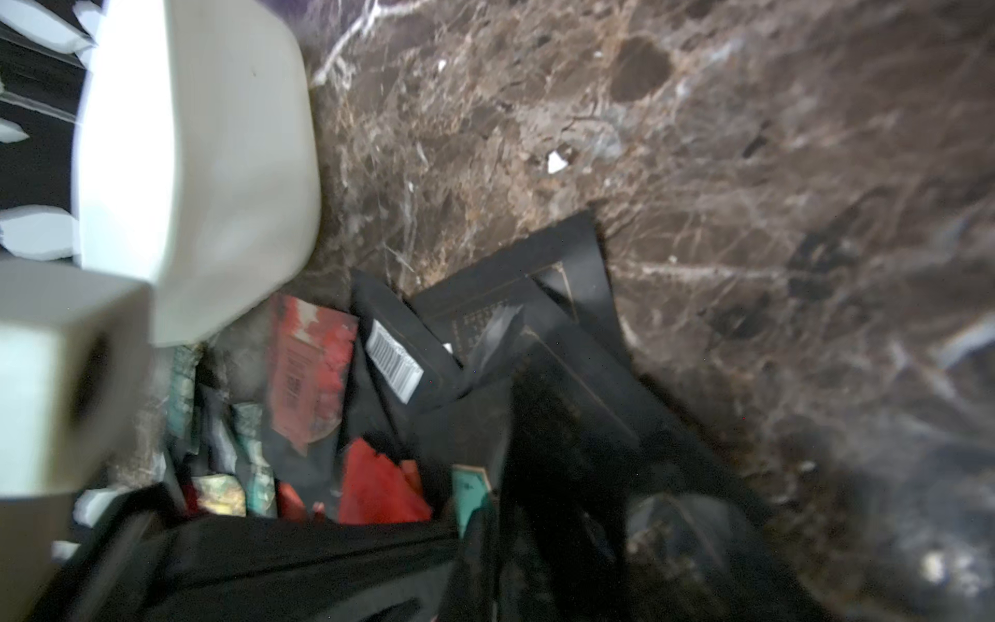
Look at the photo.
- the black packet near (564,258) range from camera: 4.1 inches
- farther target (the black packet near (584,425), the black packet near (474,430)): the black packet near (474,430)
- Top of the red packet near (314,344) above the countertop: 0.6 inches
